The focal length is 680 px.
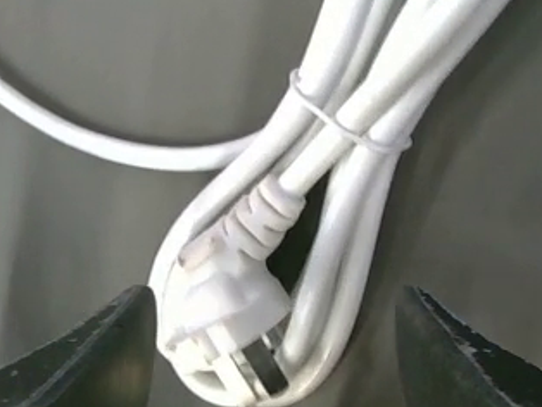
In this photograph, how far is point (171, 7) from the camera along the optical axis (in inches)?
7.94

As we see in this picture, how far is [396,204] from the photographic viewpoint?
0.558ft

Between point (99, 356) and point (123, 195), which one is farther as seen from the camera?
point (123, 195)

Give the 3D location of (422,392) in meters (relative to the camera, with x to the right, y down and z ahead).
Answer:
(0.027, 0.033, 0.118)

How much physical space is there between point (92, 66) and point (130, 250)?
62 millimetres

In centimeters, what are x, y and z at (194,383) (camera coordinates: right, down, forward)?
(-2.2, 5.3, 19.7)

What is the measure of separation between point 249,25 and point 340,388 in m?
0.10

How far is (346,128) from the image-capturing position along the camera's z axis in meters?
0.15

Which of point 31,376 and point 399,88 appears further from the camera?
point 399,88

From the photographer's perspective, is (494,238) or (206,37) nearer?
(494,238)

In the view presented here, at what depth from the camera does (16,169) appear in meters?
0.25

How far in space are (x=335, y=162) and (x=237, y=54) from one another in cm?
5.1

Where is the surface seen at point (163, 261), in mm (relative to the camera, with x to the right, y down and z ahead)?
(-29, 16, 184)

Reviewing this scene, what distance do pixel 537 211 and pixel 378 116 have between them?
4.2cm

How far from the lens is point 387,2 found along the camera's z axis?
0.15 metres

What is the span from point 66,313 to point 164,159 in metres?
0.08

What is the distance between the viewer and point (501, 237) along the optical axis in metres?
0.16

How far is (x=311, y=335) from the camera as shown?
0.17 meters

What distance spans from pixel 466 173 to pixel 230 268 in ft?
0.20

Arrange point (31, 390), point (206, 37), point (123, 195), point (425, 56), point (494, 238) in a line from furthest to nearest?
1. point (123, 195)
2. point (206, 37)
3. point (494, 238)
4. point (425, 56)
5. point (31, 390)

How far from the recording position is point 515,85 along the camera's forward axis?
150 millimetres

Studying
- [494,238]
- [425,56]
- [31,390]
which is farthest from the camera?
[494,238]

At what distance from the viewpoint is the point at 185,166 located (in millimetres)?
200
